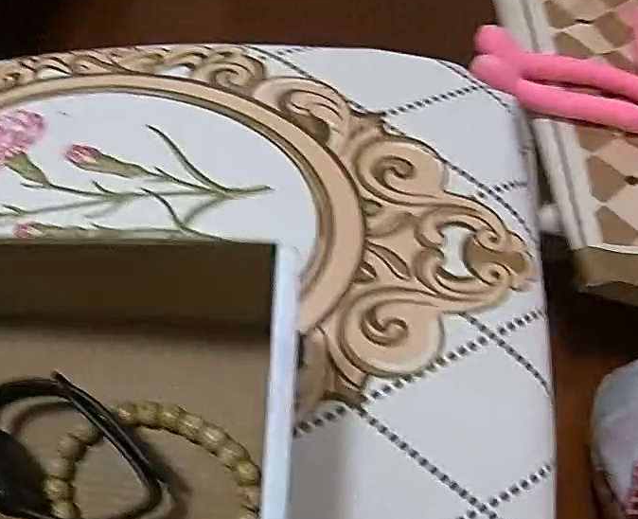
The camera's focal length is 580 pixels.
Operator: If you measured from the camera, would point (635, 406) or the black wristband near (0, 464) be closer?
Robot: Depth-wise, of point (635, 406) and the black wristband near (0, 464), the nearer is the black wristband near (0, 464).
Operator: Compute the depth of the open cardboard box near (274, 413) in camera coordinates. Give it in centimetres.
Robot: In camera coordinates, the open cardboard box near (274, 413) has a depth of 14.0cm.
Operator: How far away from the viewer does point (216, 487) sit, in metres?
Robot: Seen from the camera, point (216, 487) lies at a depth of 0.195m.
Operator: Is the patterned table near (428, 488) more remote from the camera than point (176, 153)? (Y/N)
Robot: N.
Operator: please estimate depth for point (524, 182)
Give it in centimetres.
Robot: The depth of point (524, 182) is 26.6cm.
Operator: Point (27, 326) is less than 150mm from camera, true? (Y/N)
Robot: N.
